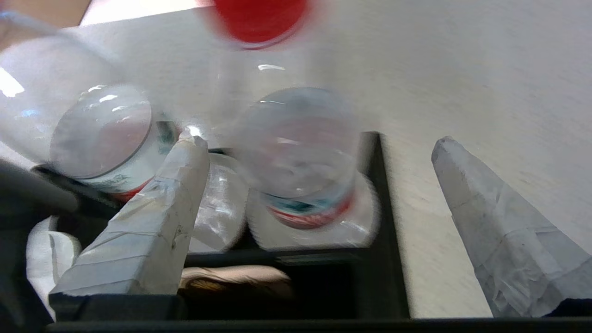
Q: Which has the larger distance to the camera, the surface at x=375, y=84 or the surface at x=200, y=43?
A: The surface at x=200, y=43
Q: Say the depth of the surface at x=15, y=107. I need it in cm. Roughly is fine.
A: Roughly 33 cm
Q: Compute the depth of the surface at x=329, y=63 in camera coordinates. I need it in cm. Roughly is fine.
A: Roughly 29 cm
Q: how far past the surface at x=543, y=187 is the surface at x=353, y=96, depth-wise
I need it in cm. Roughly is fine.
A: Roughly 6 cm
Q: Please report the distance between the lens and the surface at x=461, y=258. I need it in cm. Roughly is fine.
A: Roughly 19 cm
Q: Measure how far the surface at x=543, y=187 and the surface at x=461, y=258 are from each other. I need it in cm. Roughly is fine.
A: Roughly 8 cm
